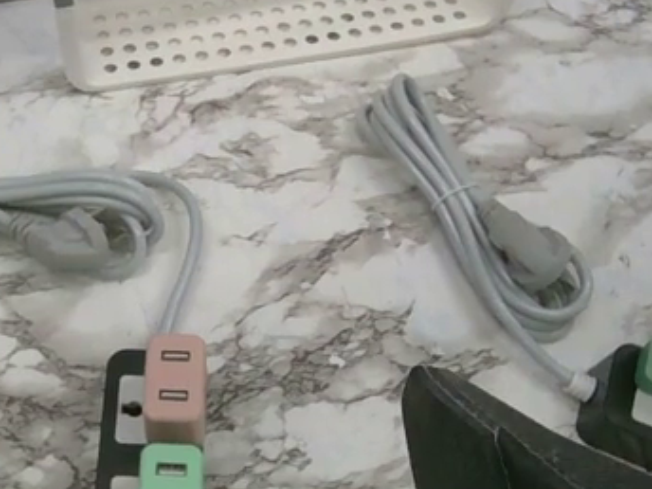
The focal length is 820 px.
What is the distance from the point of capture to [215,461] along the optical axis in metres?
0.402

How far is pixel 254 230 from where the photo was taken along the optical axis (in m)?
0.476

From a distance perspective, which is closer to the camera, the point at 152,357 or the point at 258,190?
the point at 152,357

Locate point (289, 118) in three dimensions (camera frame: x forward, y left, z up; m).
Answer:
(0.522, 0.025, 0.079)

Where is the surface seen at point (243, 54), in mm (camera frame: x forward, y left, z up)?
(540, 56, 124)

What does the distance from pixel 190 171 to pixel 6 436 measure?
0.620 ft

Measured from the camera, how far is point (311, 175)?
50.2cm

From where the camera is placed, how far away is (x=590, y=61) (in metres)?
0.585

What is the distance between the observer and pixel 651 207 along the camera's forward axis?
0.528 m

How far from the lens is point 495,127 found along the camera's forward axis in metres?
0.543

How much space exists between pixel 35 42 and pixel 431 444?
1.544 ft

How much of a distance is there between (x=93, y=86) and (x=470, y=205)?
0.241 m

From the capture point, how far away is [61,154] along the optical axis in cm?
48.3

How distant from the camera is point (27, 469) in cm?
38.3

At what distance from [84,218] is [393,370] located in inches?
7.17

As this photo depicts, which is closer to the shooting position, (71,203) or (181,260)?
(71,203)

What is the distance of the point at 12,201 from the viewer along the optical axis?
42.2cm

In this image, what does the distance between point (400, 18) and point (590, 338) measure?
24.9 cm

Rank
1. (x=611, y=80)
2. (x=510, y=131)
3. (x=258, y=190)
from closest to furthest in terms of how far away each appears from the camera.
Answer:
(x=258, y=190)
(x=510, y=131)
(x=611, y=80)

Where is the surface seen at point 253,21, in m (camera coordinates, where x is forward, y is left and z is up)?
(0.556, 0.051, 0.149)

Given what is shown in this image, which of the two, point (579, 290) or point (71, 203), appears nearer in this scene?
point (71, 203)

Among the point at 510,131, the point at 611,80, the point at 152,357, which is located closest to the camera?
the point at 152,357

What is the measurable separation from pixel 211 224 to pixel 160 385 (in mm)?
152
